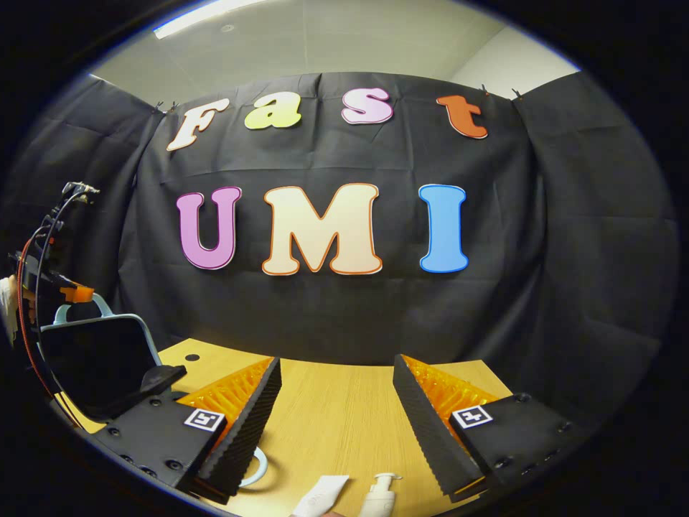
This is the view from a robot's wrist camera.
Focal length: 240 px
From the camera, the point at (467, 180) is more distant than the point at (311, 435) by 34.6 cm.
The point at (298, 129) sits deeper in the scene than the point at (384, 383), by 16.9 cm.
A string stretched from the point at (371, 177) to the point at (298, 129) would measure 35.5 cm.
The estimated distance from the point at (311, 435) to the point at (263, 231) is 66.5 cm.
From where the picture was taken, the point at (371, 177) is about 70.2 cm away.
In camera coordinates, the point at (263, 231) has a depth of 70.7 cm.
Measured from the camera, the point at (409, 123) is 70.1 cm away.
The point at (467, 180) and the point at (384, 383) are 78.5 cm apart.
